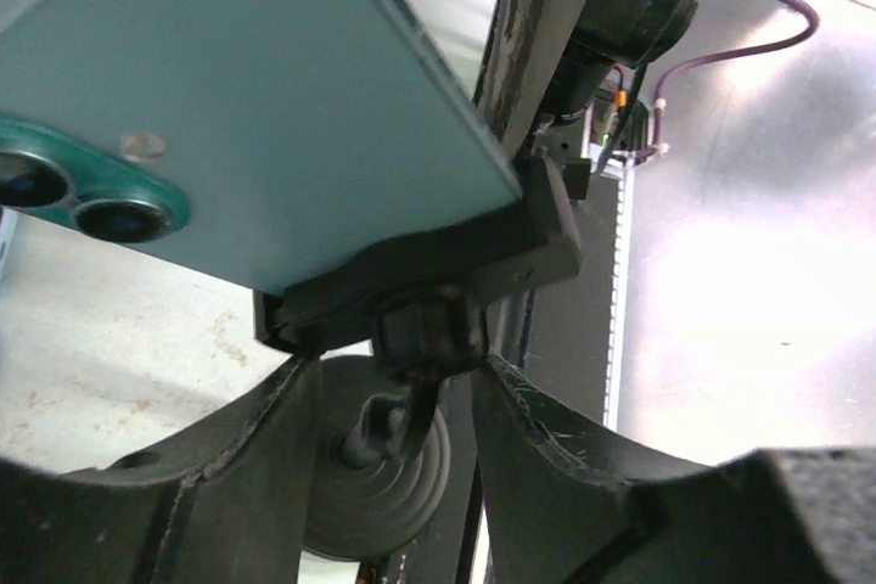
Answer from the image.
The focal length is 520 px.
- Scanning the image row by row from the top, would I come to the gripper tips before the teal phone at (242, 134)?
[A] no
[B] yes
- A
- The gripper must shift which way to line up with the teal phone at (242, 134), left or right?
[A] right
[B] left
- B
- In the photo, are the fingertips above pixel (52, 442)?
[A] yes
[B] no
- A
